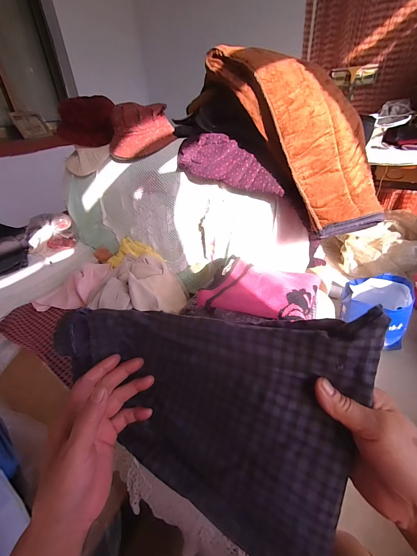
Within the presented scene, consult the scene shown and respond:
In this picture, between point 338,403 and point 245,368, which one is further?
point 245,368

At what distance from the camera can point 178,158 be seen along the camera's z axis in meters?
0.795

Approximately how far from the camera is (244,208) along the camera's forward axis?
75.3 centimetres

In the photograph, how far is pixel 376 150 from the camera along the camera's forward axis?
160.2 cm

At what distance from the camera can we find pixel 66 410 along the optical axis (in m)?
0.253

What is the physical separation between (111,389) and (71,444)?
0.255 ft

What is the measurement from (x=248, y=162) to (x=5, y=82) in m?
2.346

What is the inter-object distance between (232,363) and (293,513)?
140 millimetres

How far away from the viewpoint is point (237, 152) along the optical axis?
72.0cm

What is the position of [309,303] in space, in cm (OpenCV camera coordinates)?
(23.4, 6.0, 59.3)

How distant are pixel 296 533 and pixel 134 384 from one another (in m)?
0.208

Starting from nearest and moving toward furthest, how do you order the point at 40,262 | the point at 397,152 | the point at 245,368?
the point at 245,368 < the point at 40,262 < the point at 397,152

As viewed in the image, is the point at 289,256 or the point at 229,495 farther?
the point at 289,256

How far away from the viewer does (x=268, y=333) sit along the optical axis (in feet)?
0.770

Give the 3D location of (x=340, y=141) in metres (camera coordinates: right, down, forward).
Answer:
(0.300, -0.311, 0.583)

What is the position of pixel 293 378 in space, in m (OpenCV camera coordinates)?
(0.080, 0.095, 0.242)

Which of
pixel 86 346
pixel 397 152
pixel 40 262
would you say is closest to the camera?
pixel 86 346

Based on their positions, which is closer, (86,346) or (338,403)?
(338,403)

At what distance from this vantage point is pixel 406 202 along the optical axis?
2.129 m

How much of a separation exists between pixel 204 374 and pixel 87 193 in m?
1.005

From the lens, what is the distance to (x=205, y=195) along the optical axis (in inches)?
30.51

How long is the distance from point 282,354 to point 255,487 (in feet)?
0.436

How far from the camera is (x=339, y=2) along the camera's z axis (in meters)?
1.780
